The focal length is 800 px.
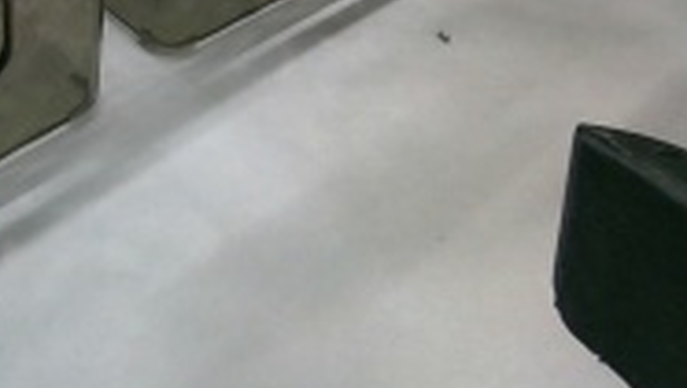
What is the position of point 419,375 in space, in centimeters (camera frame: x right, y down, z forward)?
(1.6, 4.1, 19.3)

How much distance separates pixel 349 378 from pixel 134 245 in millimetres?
59

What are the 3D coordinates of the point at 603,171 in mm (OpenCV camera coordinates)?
(28, -3, 95)

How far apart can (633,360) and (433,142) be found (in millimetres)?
155

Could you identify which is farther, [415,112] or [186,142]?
[415,112]

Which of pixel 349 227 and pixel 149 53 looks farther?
pixel 149 53

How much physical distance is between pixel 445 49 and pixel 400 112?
4.0 centimetres

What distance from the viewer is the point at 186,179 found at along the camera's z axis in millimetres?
213

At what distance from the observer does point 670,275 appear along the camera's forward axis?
0.290 feet

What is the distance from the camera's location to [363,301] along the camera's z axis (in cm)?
20.3

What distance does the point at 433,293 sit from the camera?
210 millimetres

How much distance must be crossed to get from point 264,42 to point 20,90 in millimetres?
91

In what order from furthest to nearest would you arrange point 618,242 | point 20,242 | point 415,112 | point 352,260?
1. point 415,112
2. point 352,260
3. point 20,242
4. point 618,242

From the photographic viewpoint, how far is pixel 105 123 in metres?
0.22

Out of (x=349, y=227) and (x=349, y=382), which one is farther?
(x=349, y=227)

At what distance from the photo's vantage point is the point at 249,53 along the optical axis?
0.25 metres

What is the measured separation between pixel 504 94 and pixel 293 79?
2.75 inches

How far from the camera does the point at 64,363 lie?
17.0 centimetres

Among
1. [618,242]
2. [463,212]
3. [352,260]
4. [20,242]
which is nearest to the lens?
[618,242]

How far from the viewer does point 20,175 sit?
19.8 centimetres

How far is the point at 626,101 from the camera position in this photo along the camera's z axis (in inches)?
11.17

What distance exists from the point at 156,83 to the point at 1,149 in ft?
0.18

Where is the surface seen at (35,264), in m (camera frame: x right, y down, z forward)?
(-0.073, 0.017, 0.184)
